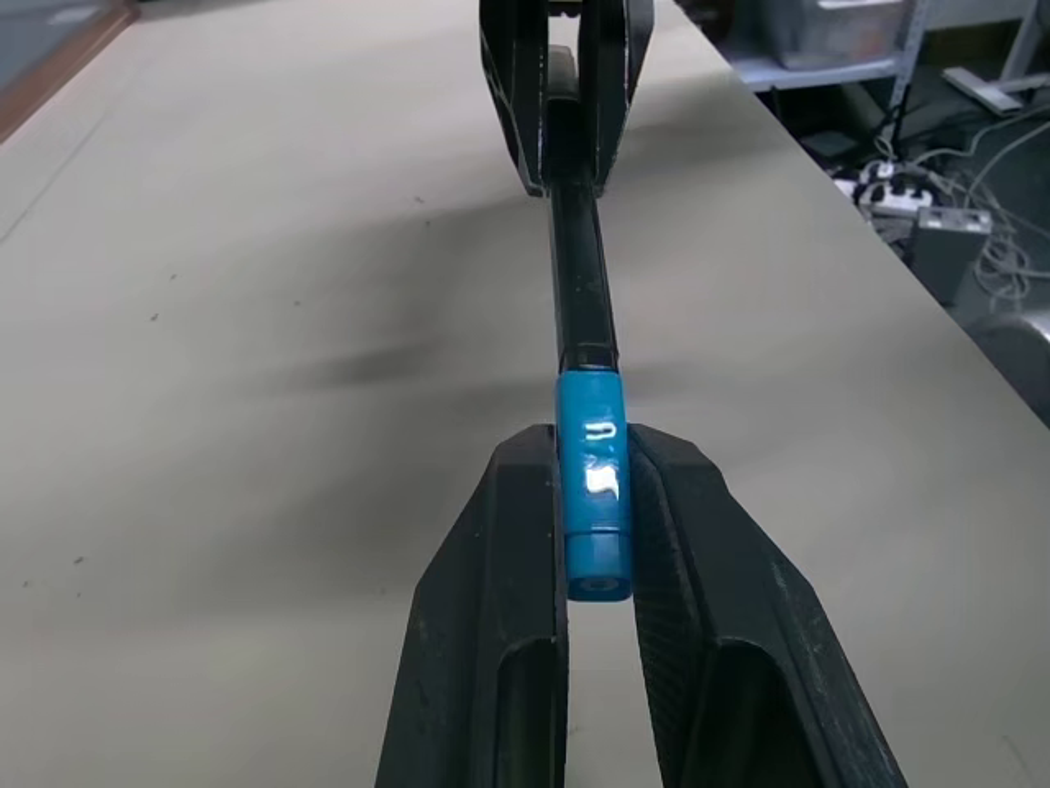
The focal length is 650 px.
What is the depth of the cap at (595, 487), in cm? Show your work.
True span ≈ 3.4 cm
Edges: (588, 370), (603, 601)
Span in the image = √((603 − 588)² + (601 − 370)²) = 231 px
Distance from the camera = focal length × true span / span in the image = 650 × 3.4 / 231 = 9.6 cm
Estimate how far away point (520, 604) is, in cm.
6.2
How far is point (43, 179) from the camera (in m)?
0.360
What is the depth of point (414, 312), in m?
0.231
